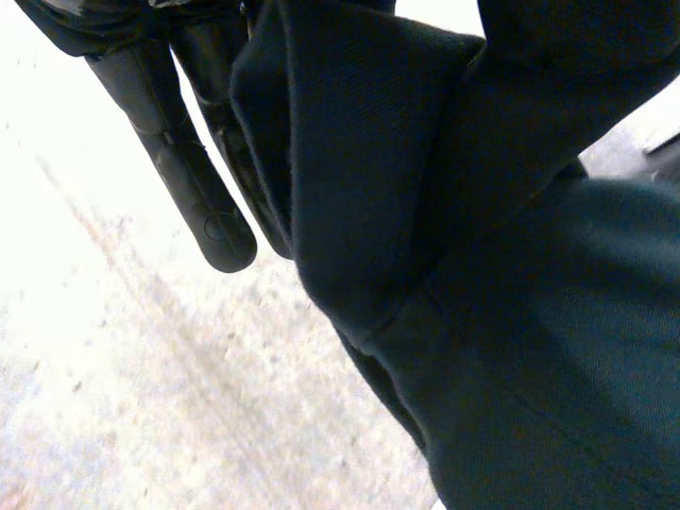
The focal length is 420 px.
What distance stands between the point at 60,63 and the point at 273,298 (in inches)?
23.15

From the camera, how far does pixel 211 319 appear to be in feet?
2.225

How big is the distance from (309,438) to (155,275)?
35.9 centimetres

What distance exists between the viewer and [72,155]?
2.299ft

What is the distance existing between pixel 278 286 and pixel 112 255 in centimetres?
27.3

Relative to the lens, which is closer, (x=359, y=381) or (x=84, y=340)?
(x=84, y=340)

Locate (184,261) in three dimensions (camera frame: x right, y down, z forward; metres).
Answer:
(-0.264, 0.005, 0.700)

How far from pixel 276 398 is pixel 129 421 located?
212 mm

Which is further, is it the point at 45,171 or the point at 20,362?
the point at 45,171

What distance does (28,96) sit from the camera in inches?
28.11

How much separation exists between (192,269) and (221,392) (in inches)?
8.21

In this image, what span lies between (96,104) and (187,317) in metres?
0.435

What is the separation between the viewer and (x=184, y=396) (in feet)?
2.021

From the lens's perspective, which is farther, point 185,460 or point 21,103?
point 21,103

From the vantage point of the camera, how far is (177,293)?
0.674m

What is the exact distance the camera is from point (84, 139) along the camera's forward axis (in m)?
0.720

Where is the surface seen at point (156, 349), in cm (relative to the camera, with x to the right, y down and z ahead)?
(-27.9, 13.7, 62.9)

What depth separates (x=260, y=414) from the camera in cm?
64.6

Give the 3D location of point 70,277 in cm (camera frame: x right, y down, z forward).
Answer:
(-40.8, 2.9, 62.4)

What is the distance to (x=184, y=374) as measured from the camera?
629mm

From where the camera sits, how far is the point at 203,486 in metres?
0.579
